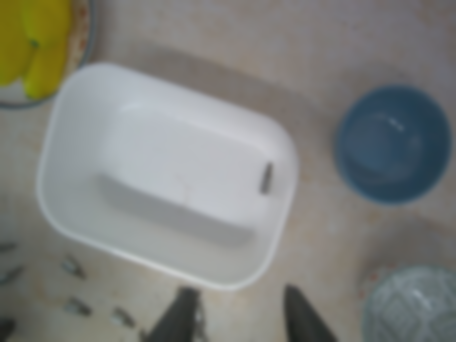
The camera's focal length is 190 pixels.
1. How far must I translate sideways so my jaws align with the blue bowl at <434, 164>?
206 millimeters right
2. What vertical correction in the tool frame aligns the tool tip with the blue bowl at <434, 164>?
8 millimeters up
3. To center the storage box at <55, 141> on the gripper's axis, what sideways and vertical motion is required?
182 millimeters left; 34 millimeters up
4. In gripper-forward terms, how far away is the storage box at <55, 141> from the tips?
~118 millimeters
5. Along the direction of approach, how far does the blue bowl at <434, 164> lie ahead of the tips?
~130 millimeters
